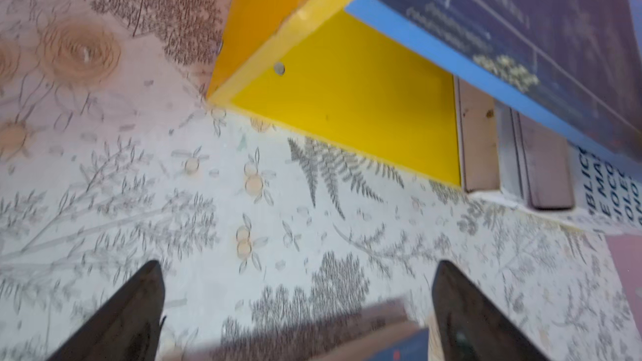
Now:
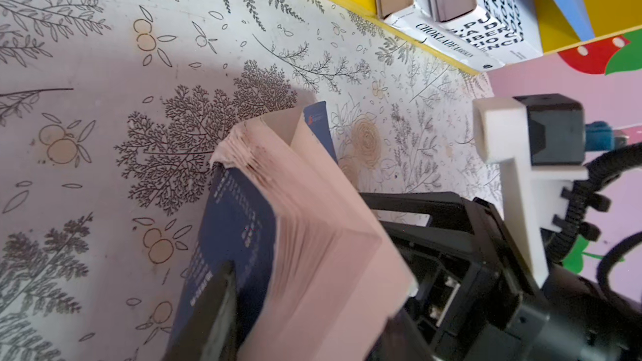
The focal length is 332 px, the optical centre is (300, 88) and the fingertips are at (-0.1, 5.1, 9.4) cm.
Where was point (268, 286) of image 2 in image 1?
out of view
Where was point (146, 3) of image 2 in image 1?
[248, 211]
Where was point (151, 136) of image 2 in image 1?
[238, 341]
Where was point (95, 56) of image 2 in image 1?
[205, 268]
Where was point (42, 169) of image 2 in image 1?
out of view
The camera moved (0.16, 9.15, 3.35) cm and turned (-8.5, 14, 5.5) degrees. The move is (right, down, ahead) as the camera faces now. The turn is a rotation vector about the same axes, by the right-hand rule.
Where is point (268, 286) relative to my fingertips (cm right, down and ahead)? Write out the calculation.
In image 1: out of view, so can't triangulate
Depth by eye ≈ 8.0 cm
Right of the camera ≈ -0.8 cm
Down from the camera ≈ 4.4 cm
Offset = (right, down, depth) − fingertips = (-0.8, 4.4, 8.0) − (-0.1, 5.1, 9.4) = (-0.7, -0.7, -1.4) cm
Would closing now pinch that exact spot? maybe
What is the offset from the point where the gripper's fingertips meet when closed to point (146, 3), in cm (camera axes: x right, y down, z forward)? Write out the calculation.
In image 1: (248, 211)
Lens distortion: small, but non-square pixels can throw off triangulation
Depth by eye ≈ 17.9 cm
Right of the camera ≈ -8.3 cm
Down from the camera ≈ -4.3 cm
Offset = (right, down, depth) − fingertips = (-8.3, -4.3, 17.9) − (-0.1, 5.1, 9.4) = (-8.2, -9.4, 8.5) cm
Would closing now pinch that exact spot? no
